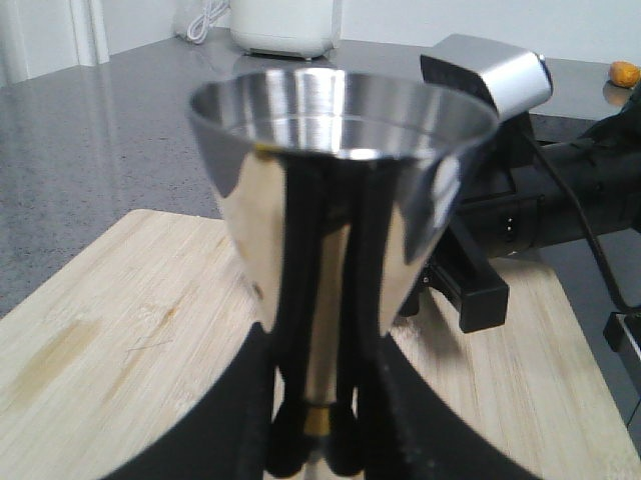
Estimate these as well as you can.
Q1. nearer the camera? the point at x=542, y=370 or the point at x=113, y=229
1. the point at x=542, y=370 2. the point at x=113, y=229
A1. 1.

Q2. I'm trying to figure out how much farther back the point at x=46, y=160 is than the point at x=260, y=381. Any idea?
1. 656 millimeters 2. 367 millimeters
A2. 2.

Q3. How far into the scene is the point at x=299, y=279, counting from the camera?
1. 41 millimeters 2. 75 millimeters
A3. 2.

